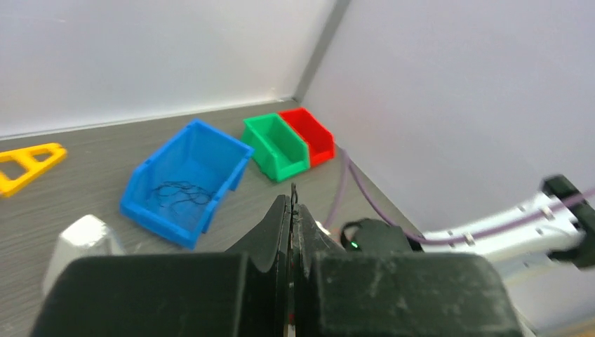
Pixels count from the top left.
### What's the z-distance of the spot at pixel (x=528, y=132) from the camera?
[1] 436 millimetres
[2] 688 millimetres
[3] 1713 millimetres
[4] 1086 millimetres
[2] 688 millimetres

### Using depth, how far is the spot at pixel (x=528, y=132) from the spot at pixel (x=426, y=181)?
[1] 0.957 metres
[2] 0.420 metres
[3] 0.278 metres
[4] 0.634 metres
[3] 0.278 metres

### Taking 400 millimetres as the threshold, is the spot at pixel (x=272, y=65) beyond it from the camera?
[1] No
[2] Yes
[2] Yes

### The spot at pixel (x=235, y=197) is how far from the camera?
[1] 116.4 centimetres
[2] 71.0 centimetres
[2] 71.0 centimetres

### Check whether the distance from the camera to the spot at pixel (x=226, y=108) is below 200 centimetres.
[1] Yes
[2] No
[1] Yes

